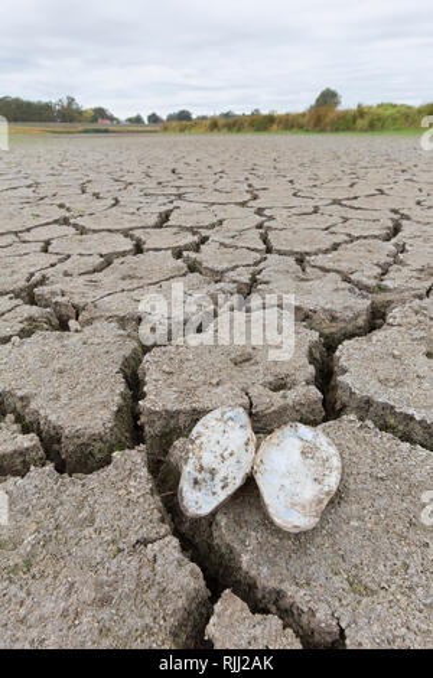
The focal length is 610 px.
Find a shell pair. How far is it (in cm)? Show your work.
Pixel: (273, 468)
Edge pixels: (188, 458), (338, 481)
Apparent size = sqrt((338 - 188)**2 + (481 - 458)**2) = 152 px
True size ~ 15.0 cm
Depth = focal length * true size / apparent size = 610 * 15.0 / 152 = 60.2 cm
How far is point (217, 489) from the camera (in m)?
0.599
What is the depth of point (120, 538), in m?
0.584
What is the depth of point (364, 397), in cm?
74.4
